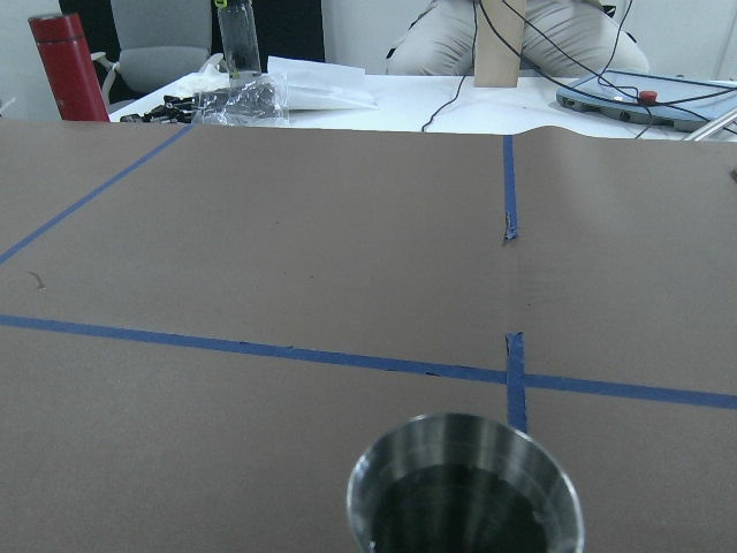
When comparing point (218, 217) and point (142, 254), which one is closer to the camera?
point (142, 254)

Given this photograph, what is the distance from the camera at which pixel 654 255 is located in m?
0.400

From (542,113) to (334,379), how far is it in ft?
2.846

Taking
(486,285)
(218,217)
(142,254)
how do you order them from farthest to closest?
(218,217) → (142,254) → (486,285)

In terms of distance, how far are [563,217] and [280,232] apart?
0.789 feet

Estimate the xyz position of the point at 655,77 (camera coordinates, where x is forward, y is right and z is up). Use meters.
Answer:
(1.070, 0.575, 0.404)

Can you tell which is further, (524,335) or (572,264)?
(572,264)

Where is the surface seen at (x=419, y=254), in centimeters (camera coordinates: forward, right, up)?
(41.5, 3.9, 2.0)

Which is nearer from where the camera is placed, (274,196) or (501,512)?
(501,512)

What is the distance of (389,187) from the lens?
1.696 ft

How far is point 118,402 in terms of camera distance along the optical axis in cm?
29.8

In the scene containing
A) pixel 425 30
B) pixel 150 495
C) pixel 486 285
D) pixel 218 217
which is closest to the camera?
pixel 150 495

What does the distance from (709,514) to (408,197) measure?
1.119ft

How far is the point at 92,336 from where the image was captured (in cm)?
34.7

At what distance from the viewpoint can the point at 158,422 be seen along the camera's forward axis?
0.284m

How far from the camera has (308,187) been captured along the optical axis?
0.524 metres

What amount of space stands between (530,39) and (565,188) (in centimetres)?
112.8

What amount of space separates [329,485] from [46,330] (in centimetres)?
23.1

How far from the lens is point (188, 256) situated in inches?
16.75

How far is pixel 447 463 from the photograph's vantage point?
5.22 inches

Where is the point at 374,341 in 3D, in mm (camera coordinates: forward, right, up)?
(331, 4, -38)

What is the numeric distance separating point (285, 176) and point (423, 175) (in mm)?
141

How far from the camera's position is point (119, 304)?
0.374 meters
